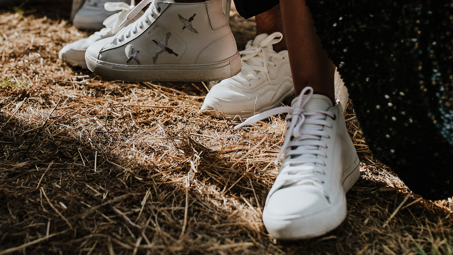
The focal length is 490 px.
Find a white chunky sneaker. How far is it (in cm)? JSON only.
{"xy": [169, 42], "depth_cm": 86.0}
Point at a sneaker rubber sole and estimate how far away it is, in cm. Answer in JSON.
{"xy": [167, 70], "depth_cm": 88.0}
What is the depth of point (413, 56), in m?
0.650
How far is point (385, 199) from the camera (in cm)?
74.4
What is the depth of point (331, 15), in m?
0.685
